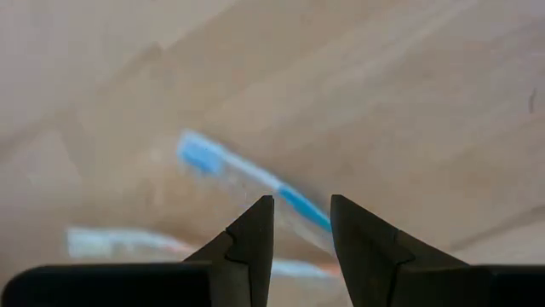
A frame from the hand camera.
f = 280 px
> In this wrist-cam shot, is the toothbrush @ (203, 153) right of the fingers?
no
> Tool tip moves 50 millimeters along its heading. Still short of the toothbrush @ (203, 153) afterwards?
yes
